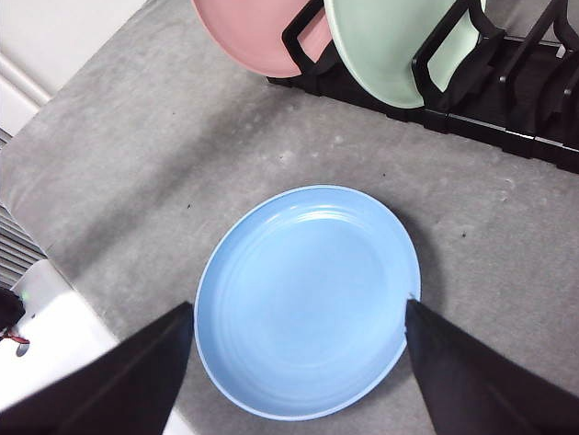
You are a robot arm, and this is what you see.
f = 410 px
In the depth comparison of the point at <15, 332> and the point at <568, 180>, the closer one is the point at <568, 180>.
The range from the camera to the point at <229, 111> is 545 millimeters.
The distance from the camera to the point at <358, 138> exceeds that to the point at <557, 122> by 101 millimeters.
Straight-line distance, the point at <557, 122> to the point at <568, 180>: 49 millimeters.
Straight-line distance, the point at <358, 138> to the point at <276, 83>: 162 millimeters.
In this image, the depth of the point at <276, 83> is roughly 533 millimeters.
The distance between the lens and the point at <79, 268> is 507 millimeters.
